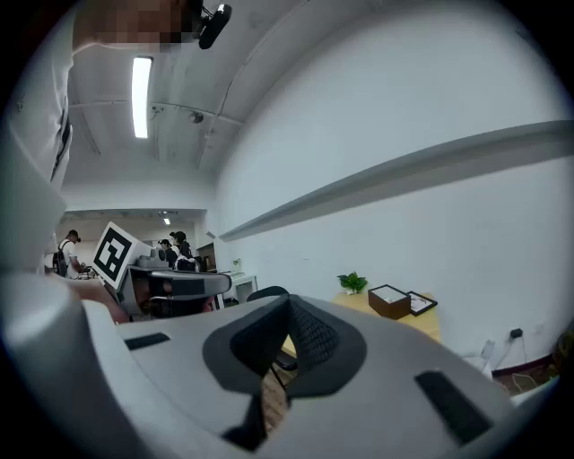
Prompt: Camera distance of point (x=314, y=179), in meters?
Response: ~0.938 meters

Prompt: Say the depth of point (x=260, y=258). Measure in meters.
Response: ~1.829 meters

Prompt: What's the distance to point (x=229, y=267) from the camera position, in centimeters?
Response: ~275.0 centimeters

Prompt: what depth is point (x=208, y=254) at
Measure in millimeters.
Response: ~4478 millimeters

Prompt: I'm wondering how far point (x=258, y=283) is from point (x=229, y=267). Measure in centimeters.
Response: ~120.8 centimeters

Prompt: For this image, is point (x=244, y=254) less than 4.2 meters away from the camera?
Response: Yes

